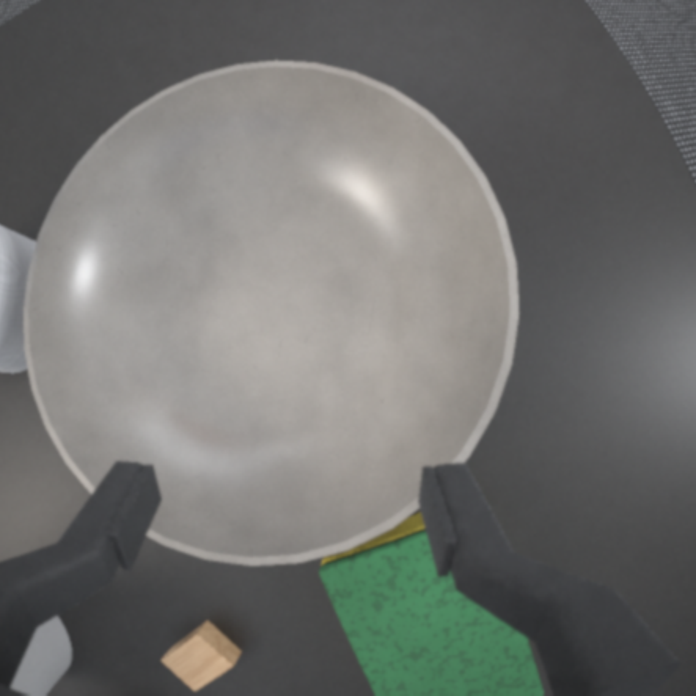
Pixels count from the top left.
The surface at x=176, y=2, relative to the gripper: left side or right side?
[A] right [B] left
B
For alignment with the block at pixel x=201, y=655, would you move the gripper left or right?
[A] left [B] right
A
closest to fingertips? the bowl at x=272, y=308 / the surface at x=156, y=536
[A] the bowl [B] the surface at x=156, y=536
B
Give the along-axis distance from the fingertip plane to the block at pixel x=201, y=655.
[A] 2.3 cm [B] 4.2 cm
A
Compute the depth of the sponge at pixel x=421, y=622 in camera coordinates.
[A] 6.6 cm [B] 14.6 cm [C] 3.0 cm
B
